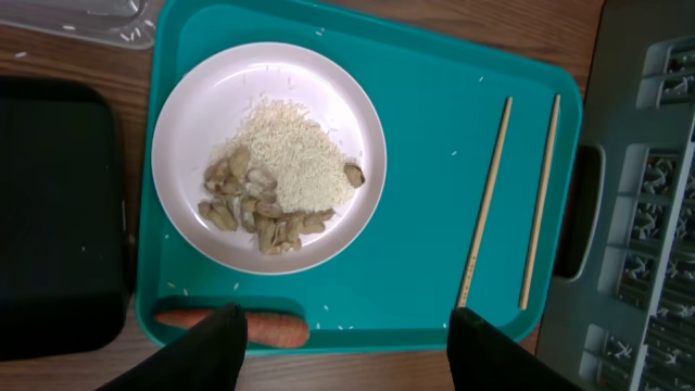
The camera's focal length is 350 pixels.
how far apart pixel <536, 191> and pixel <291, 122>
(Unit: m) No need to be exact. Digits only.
0.28

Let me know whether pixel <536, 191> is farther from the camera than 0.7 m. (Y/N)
N

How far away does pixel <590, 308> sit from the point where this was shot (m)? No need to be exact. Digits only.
0.37

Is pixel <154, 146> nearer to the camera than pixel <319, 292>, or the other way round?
pixel <154, 146>

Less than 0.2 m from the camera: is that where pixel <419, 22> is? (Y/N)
N

